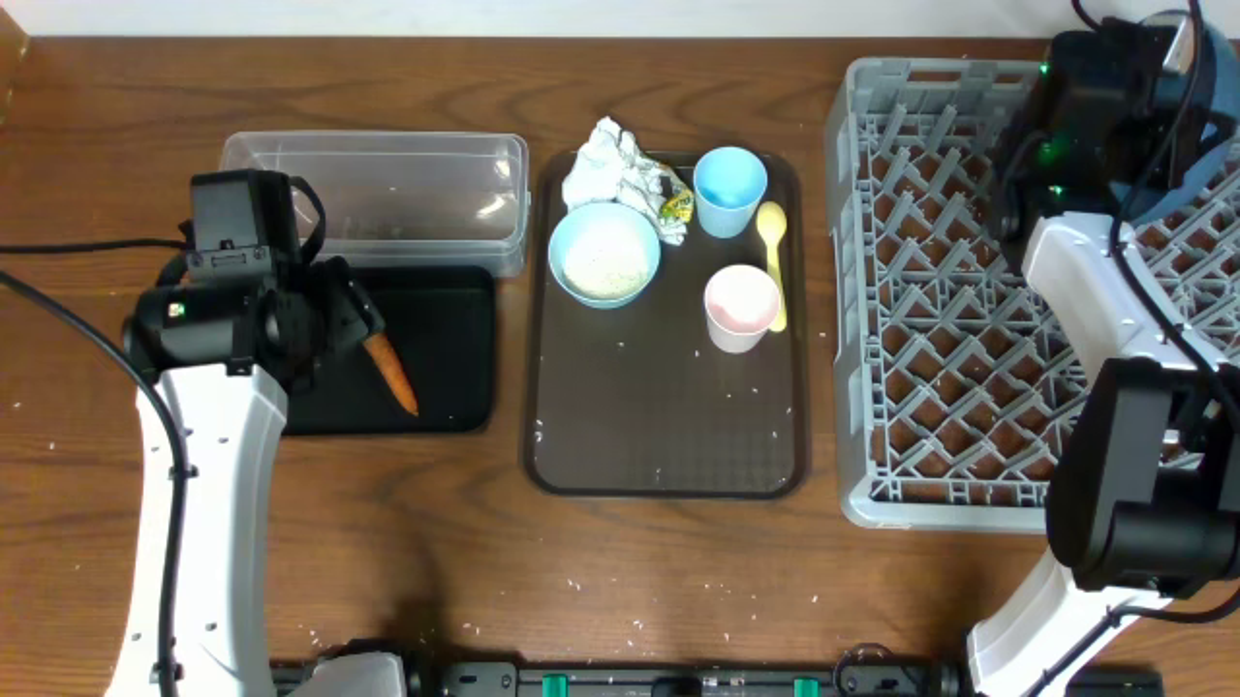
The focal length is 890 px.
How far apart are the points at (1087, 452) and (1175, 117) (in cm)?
33.6
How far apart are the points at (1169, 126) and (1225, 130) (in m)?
0.098
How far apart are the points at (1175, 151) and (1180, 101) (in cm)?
4.4
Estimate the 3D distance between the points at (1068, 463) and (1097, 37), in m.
0.335
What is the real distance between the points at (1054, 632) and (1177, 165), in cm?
37.3
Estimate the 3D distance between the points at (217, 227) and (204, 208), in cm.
1.4
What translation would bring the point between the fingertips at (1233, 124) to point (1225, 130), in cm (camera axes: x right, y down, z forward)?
-1.0, 0.6, -0.6
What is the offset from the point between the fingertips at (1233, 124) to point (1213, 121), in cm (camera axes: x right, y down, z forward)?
-2.6, 0.1, -1.5
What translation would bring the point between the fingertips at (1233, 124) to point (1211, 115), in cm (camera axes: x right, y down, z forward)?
-3.0, -0.3, -1.7
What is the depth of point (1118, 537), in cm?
48.1
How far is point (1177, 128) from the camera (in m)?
0.673
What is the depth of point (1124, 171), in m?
0.704
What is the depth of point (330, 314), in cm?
66.5
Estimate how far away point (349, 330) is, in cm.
66.8
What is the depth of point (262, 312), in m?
0.486
